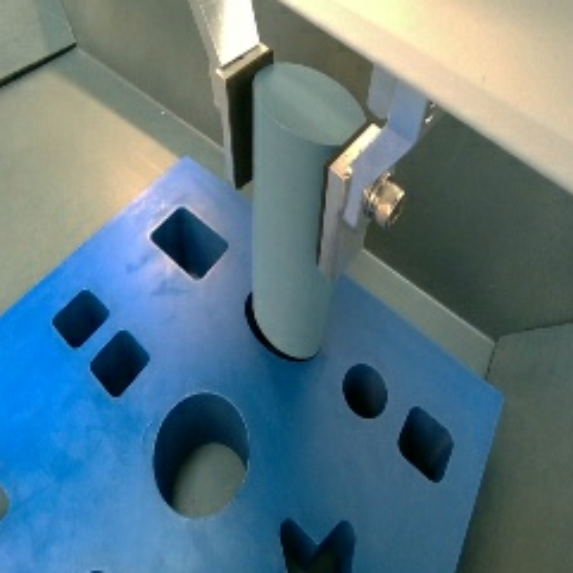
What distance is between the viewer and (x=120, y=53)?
1.253ft

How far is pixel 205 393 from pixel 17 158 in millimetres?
279

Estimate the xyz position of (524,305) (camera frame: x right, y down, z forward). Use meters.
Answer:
(0.159, 0.009, 0.251)

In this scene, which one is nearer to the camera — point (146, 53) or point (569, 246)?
point (569, 246)

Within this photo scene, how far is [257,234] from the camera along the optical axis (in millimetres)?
153

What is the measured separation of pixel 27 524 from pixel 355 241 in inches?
6.16

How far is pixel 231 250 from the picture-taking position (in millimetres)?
225

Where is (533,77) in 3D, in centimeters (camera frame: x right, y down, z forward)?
(4.1, -2.6, 6.2)

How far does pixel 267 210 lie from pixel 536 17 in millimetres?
91

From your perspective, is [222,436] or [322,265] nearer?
[322,265]

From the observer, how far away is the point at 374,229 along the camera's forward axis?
0.293 metres

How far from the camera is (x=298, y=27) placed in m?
0.270

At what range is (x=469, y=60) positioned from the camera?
6.7 cm

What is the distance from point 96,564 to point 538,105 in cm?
17.7

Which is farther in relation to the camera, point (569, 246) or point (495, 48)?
point (569, 246)

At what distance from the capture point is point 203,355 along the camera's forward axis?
0.190 metres

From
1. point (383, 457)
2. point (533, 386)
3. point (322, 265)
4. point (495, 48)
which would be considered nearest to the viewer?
point (495, 48)

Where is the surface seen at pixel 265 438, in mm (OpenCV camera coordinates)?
(-10, 53, 173)

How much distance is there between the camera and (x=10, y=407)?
0.169 meters

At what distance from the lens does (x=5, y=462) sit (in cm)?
15.8

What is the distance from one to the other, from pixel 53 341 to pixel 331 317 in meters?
0.147

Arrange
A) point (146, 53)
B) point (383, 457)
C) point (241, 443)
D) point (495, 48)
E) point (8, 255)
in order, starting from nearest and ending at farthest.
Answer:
point (495, 48) < point (383, 457) < point (241, 443) < point (8, 255) < point (146, 53)
